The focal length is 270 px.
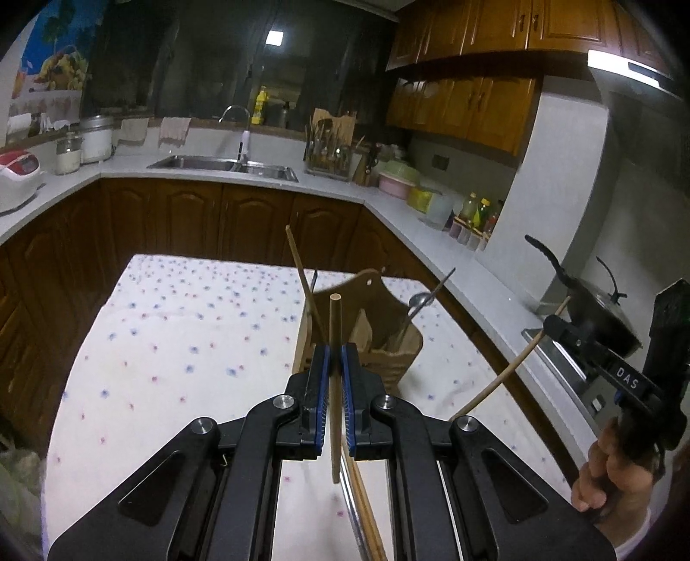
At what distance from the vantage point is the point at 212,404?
0.985ft

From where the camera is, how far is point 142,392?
0.269 m

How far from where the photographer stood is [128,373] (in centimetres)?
28.0

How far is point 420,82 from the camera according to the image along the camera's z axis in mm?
1264

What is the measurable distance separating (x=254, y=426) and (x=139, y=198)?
1.415 metres

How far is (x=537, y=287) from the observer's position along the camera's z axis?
704 millimetres

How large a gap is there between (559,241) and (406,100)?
4.440 ft

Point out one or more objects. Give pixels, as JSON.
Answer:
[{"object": "wooden chopstick", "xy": [304, 284]}]

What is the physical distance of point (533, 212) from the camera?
723 mm

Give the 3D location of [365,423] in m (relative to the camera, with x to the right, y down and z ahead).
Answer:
(0.010, 0.040, 0.068)

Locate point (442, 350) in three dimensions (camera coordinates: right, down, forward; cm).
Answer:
(23.2, 14.1, 51.6)

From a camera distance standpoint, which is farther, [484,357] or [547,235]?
[547,235]

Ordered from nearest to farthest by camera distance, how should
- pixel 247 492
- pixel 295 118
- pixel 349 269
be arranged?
1. pixel 247 492
2. pixel 349 269
3. pixel 295 118

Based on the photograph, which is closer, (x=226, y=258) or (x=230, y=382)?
(x=230, y=382)

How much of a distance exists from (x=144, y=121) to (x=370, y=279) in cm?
186.2

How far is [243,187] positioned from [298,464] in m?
1.182

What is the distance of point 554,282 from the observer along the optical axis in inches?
25.80

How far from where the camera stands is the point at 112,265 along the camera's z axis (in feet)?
3.749
